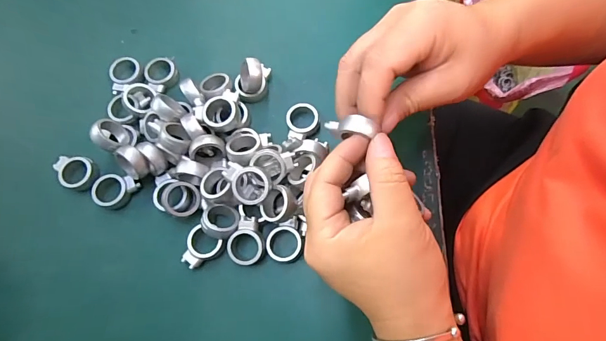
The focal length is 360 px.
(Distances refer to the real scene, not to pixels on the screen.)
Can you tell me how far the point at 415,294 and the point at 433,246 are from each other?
2.6cm

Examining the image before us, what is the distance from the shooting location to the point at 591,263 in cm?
16.2

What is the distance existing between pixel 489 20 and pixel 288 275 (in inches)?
8.32

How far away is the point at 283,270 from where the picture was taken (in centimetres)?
26.2

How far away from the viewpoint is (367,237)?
18.5 centimetres

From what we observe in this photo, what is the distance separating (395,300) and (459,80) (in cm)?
13.5

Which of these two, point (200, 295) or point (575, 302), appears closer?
point (575, 302)

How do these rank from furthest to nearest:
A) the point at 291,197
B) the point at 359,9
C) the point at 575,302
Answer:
the point at 359,9
the point at 291,197
the point at 575,302

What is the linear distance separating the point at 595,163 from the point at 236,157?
21.9 cm

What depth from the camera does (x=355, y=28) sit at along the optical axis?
0.327 meters

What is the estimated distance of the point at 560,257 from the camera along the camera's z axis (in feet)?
0.587

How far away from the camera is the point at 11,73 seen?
0.341m

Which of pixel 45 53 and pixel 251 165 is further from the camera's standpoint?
pixel 45 53

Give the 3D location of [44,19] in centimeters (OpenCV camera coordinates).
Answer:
(-23.6, -13.7, 35.5)

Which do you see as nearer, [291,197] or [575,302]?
[575,302]

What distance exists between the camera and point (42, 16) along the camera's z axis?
35.6 cm

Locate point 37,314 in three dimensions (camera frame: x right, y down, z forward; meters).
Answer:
(-0.189, 0.104, 0.272)

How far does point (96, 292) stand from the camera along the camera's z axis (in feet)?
0.894

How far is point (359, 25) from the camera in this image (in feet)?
1.075

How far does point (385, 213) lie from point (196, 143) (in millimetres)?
153

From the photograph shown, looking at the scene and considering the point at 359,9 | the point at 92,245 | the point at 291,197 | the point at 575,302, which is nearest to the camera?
the point at 575,302

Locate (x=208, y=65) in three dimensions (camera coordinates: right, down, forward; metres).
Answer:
(-0.081, -0.090, 0.324)

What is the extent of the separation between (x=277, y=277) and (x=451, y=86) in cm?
17.4
